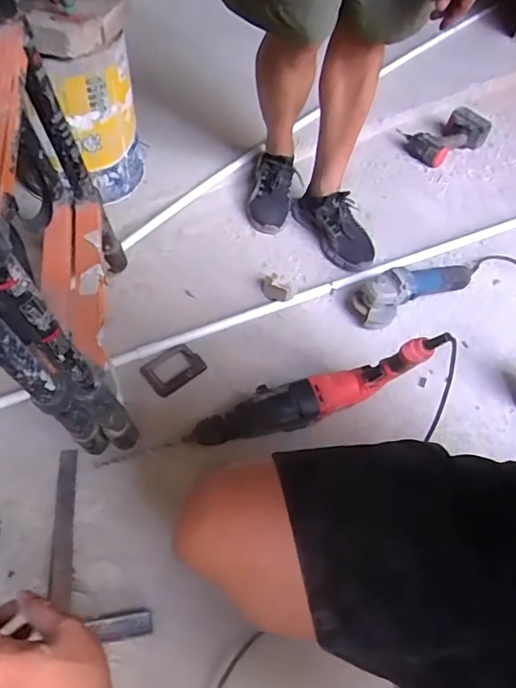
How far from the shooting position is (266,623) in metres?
0.465

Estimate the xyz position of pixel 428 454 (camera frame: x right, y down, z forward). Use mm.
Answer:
(176, 114, 526)

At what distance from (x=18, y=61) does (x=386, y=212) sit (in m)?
0.865

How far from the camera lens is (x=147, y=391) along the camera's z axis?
92.5cm

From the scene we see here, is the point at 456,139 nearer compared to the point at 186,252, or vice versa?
the point at 186,252

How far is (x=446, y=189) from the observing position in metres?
1.288

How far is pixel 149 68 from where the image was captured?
1196 mm

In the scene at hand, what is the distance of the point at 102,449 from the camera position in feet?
2.769

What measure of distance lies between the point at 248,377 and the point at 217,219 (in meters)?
0.438

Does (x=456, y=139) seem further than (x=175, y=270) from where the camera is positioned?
Yes

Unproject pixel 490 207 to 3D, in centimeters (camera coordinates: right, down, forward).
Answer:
(57.8, -34.0, 126.4)

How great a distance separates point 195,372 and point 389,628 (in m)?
0.589

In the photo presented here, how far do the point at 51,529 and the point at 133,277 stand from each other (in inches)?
20.89

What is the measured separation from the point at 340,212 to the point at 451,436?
0.528m

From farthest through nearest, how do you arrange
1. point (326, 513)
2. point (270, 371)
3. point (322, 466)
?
1. point (270, 371)
2. point (322, 466)
3. point (326, 513)

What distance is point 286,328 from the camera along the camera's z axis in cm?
102.2

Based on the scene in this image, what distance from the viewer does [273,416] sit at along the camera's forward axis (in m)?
0.854

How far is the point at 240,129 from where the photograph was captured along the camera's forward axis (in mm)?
1419

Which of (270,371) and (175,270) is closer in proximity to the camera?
(270,371)

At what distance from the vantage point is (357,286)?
1.068 meters

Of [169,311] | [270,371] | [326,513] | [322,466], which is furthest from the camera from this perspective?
[169,311]

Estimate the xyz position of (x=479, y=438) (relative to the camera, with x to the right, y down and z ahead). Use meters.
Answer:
(0.399, 0.170, 0.915)

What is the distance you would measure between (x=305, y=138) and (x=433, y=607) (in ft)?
3.795
